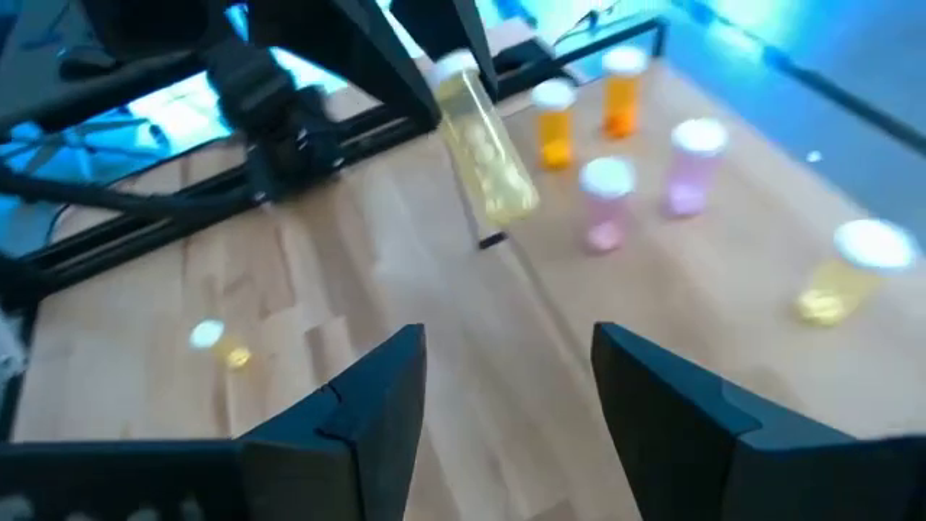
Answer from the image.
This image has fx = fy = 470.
Measured left/right from the fingertips, the white cap seen at (876,245) sits 16.8 centimetres to the right.
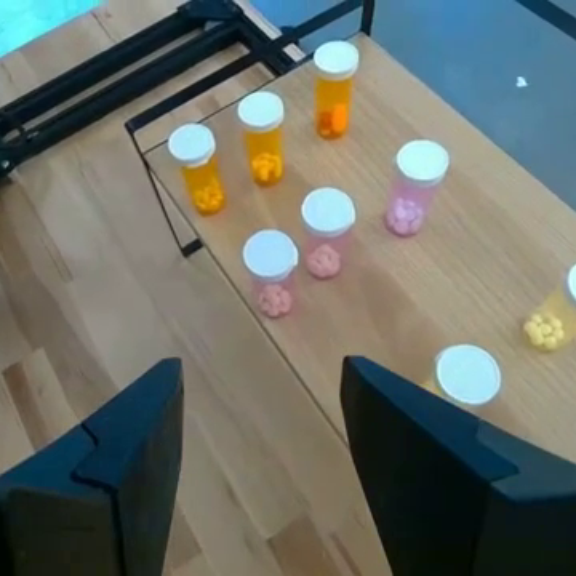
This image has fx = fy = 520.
Measured left/right from the fingertips, the pink medicine bottle seen at (423,157) sits 9.5 centimetres to the right.
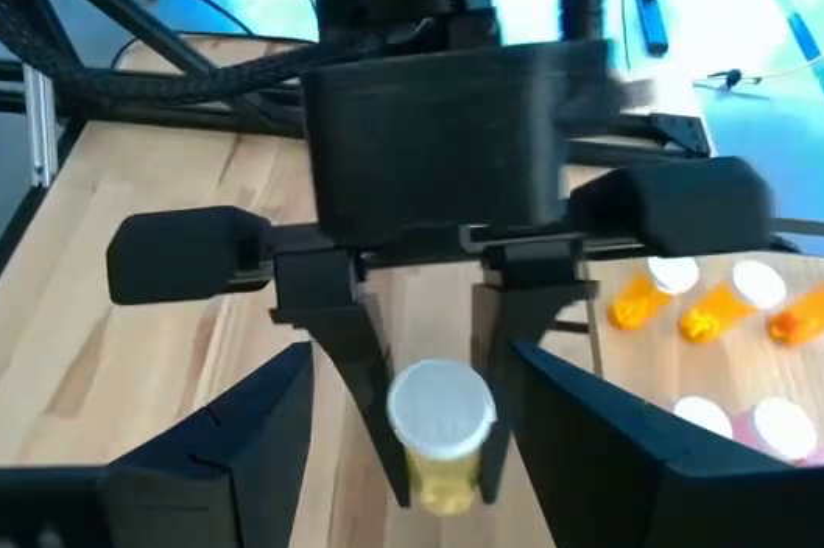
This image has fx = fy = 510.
Measured left/right from the fingertips, the white cap seen at (757,282) sits 20.0 centimetres to the right.
